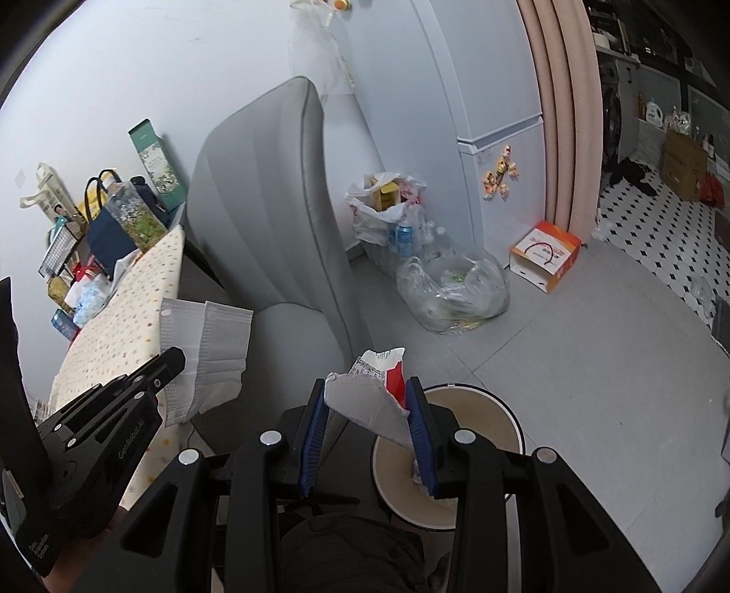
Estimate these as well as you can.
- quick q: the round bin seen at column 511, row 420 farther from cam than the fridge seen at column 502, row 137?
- Nope
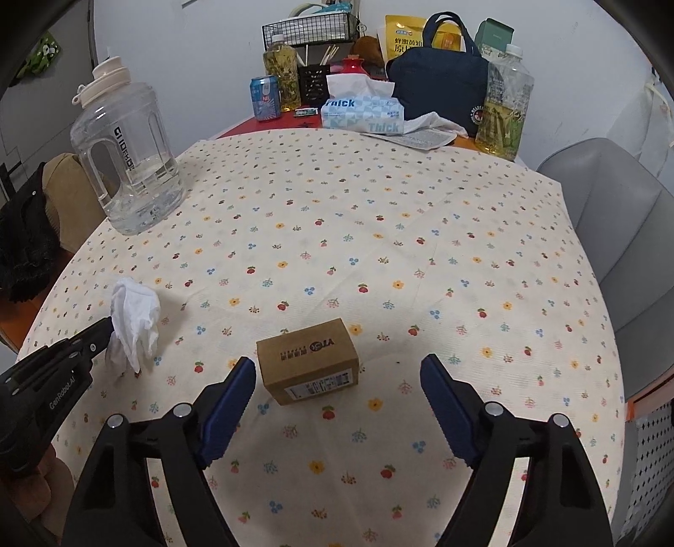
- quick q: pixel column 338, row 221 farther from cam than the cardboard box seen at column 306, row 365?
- Yep
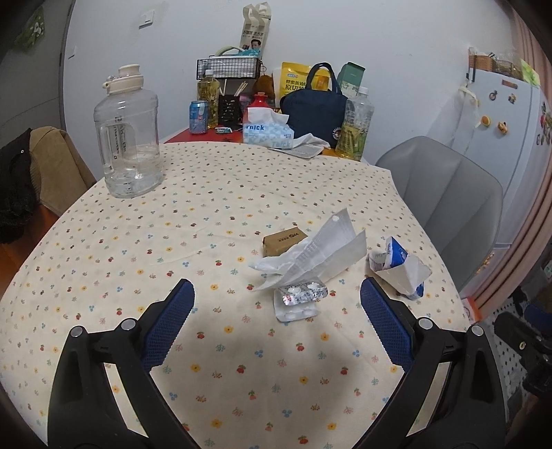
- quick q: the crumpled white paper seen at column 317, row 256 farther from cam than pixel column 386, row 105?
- Nope
